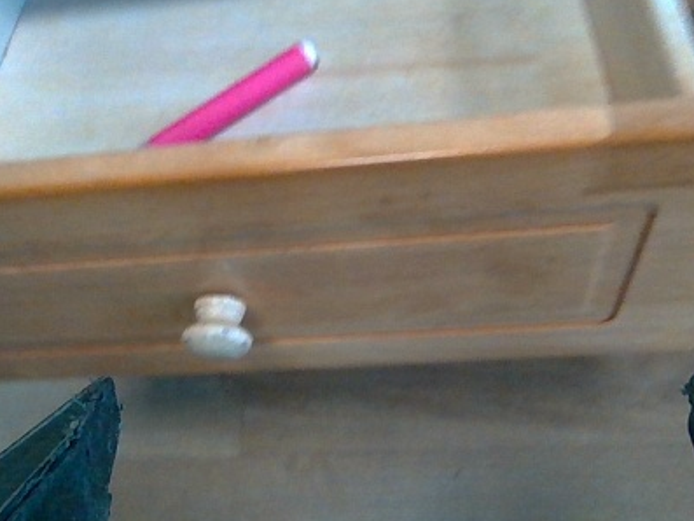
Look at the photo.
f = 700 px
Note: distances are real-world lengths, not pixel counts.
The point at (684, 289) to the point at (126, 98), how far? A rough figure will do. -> 11 inches.
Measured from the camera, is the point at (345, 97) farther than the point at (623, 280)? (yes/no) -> Yes.
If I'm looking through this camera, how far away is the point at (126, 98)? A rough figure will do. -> 15 inches.
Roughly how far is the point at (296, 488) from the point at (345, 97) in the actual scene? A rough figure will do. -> 13 inches.
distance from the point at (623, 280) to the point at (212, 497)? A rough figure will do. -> 17 inches.
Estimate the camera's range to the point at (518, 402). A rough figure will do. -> 22 inches.
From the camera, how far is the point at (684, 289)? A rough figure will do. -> 10 inches.
